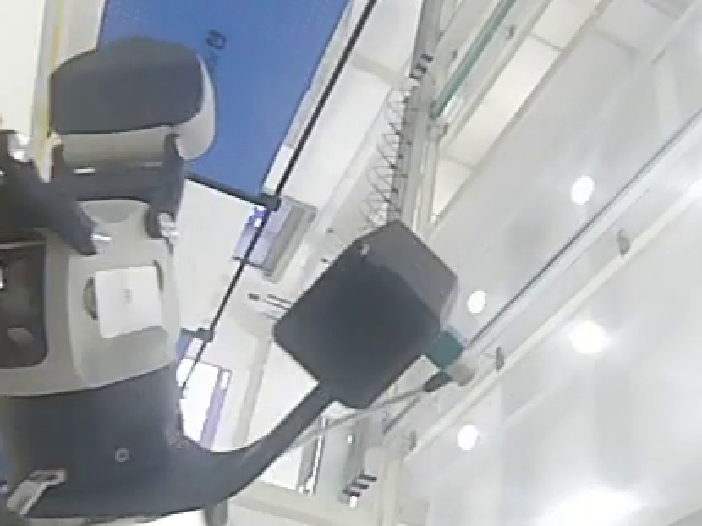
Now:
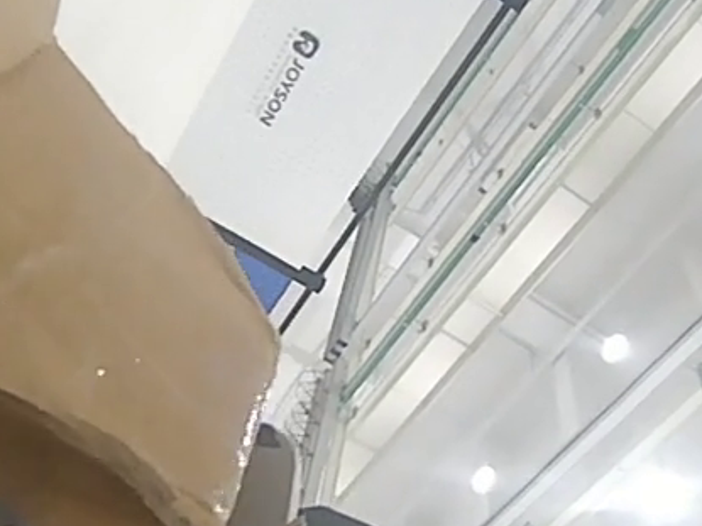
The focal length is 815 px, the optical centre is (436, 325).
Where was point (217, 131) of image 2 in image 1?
out of view
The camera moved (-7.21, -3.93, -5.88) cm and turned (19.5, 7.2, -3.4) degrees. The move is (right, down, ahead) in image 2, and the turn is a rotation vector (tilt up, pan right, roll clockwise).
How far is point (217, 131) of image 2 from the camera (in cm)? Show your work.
In image 1: out of view, so can't triangulate
Estimated depth ≈ 333.3 cm
